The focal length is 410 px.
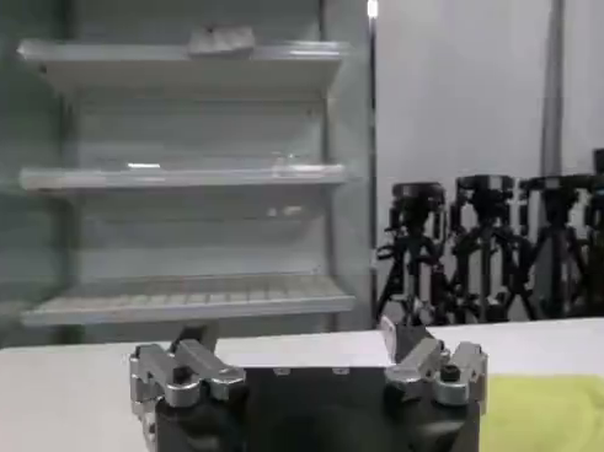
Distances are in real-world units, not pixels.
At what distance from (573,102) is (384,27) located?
0.95m

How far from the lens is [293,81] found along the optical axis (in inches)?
52.61

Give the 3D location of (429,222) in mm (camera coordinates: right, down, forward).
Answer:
(391, -9, 1270)

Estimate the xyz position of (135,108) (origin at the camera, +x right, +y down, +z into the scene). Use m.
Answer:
(-0.592, -0.418, 1.416)

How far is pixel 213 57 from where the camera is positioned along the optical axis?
1100 mm

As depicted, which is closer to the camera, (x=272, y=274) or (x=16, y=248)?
(x=16, y=248)

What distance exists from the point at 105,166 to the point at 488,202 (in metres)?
1.33

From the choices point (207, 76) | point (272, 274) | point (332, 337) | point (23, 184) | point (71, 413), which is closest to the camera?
point (71, 413)

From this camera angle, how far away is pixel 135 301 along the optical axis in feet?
3.68

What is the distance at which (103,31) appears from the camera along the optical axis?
1405 millimetres

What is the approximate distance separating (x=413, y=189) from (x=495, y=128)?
2.689 ft

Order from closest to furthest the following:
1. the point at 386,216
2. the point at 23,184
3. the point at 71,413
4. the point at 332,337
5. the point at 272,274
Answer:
the point at 71,413
the point at 332,337
the point at 23,184
the point at 272,274
the point at 386,216

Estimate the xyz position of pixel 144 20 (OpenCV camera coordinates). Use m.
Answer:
(-0.568, -0.742, 1.433)

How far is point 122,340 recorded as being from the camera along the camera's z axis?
4.488 feet

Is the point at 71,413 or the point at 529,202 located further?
the point at 529,202

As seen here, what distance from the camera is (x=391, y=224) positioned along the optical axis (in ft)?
4.79

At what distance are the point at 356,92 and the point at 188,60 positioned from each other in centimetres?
47.0

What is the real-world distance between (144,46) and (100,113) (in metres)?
0.43

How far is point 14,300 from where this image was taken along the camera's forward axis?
1007 millimetres

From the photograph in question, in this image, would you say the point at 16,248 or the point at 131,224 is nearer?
the point at 16,248

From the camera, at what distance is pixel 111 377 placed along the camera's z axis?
499 millimetres

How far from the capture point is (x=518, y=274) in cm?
157.3

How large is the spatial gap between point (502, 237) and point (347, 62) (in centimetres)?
78.1
